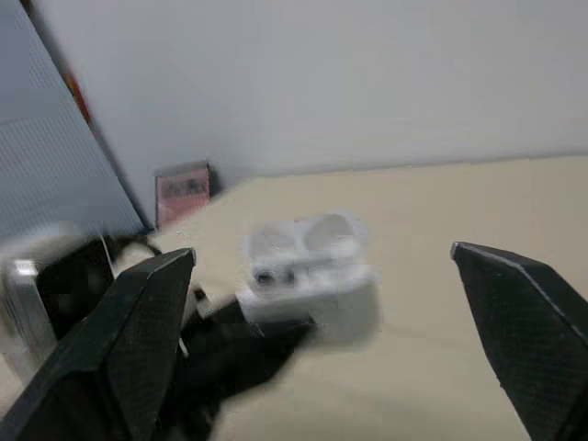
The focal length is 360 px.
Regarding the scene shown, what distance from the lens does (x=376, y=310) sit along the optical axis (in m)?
0.150

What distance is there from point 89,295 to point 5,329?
3.1cm

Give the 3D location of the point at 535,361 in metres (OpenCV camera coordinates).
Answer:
(0.046, 0.027, 0.068)

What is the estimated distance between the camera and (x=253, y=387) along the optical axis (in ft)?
0.526

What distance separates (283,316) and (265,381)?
32 mm

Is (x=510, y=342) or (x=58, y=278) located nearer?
(x=510, y=342)

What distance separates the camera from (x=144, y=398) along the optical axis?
0.223 feet

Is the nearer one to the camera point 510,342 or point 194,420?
point 510,342

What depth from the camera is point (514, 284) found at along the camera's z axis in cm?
7.5

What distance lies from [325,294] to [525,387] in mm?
83

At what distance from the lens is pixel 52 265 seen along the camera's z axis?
0.140 metres

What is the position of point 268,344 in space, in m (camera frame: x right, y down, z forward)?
(-0.012, 0.056, 0.162)

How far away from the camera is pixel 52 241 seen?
15.4 centimetres

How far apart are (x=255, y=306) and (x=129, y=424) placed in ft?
0.317

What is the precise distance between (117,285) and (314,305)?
92 mm

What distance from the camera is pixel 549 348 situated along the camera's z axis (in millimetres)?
64

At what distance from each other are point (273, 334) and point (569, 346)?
12.0 centimetres

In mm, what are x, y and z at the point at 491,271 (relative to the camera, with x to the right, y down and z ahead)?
(46, 12, 84)

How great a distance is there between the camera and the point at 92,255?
0.161 metres

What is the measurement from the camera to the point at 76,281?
153 mm
